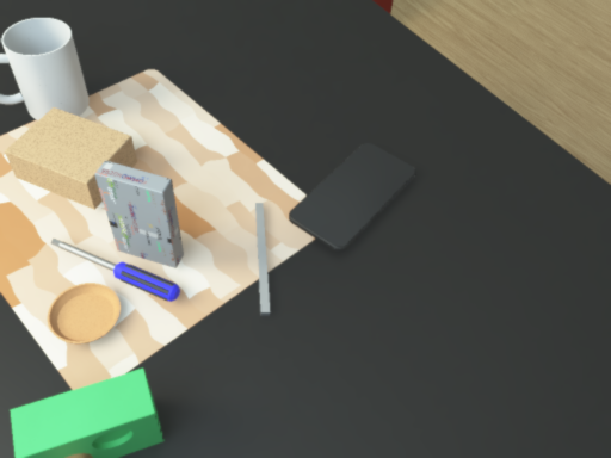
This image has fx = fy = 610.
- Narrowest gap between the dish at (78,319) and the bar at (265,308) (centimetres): 13.0 cm
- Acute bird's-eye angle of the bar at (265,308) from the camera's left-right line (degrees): 85°
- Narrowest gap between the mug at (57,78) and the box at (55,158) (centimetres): 2.1 cm
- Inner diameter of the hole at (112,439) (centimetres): 3.0 cm
